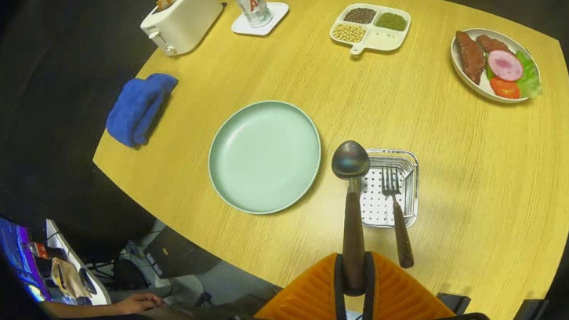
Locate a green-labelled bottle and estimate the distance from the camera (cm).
No green-labelled bottle visible
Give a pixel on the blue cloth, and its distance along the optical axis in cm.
139,108, 52.2 centimeters
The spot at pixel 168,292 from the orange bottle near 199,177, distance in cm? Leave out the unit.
No orange bottle in this image
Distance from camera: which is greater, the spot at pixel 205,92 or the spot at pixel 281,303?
spot at pixel 205,92
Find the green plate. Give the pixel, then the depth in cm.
266,156, 44.6 centimeters
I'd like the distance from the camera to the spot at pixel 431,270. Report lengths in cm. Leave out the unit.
30.0
